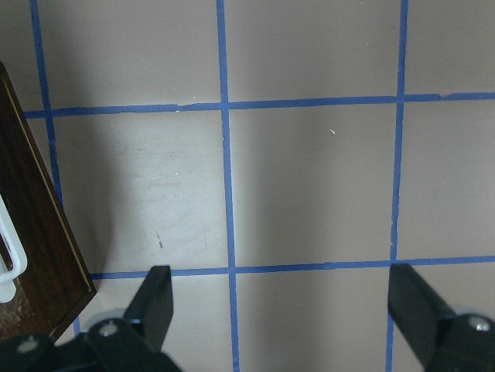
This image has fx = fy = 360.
The distance from the fingertips to the handle at column 8, row 230 is 12.1 inches.
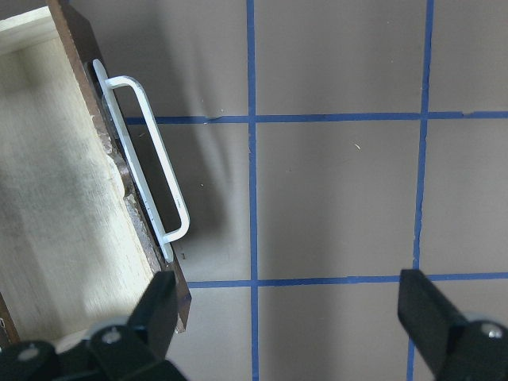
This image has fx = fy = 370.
The distance from the fingertips to the handle at column 108, row 83 is 11.0 inches.
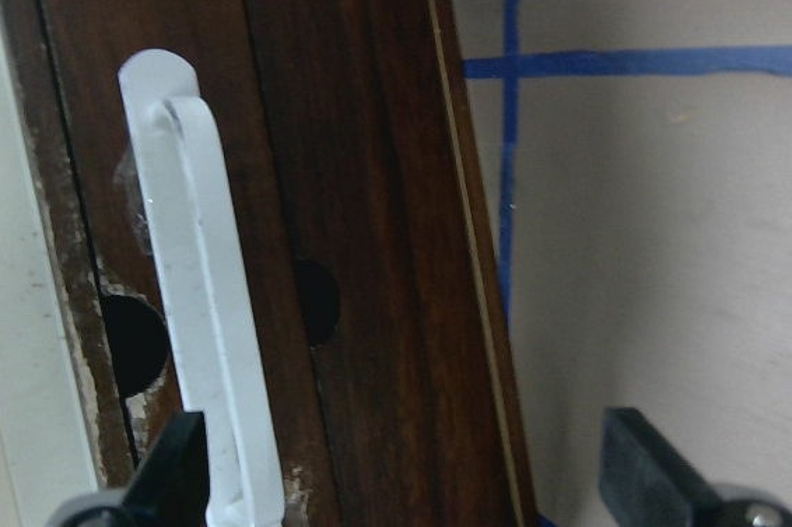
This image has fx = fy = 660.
The distance from the fingertips to the handle at column 174, row 136 is 5.7 inches.
